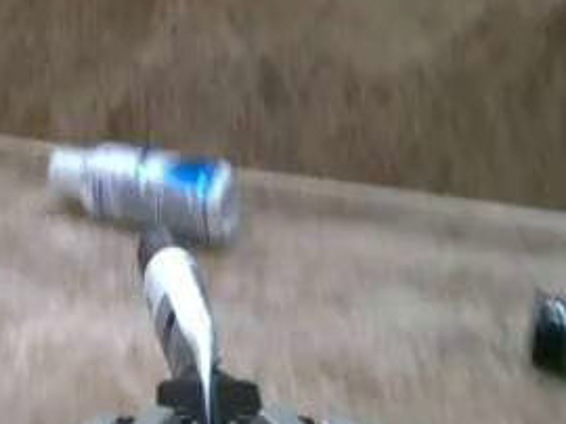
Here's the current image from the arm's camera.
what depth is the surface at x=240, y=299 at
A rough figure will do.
~16 inches
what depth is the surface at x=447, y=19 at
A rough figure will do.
~19 inches
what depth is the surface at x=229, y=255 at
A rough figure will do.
~17 inches
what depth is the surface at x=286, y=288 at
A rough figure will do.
~16 inches
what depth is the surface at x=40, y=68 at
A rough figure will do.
~22 inches
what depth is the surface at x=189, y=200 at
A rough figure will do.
~17 inches
